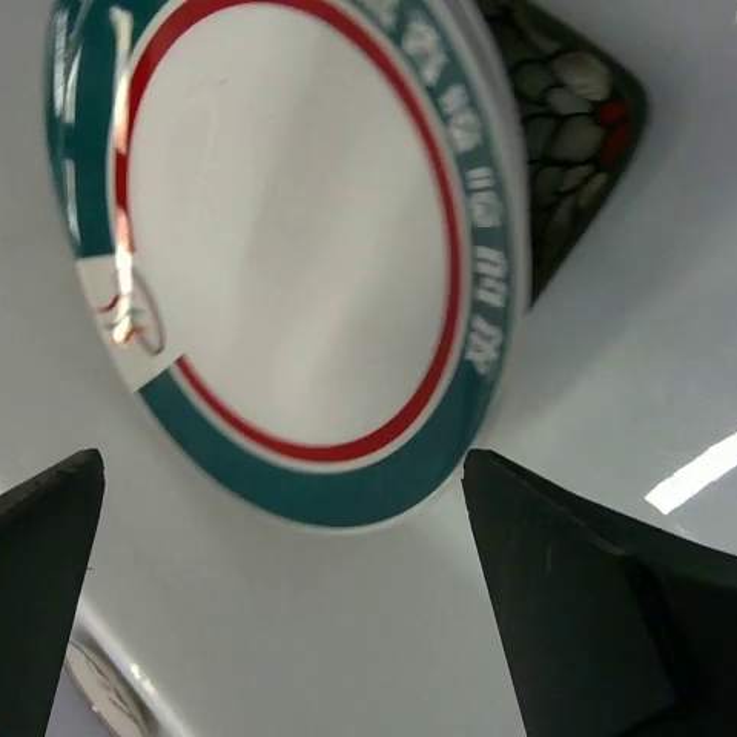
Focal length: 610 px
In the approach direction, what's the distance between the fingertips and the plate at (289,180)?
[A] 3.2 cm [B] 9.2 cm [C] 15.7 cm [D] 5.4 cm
B
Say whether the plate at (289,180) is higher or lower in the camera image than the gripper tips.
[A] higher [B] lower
A
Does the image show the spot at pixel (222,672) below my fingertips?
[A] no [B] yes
B
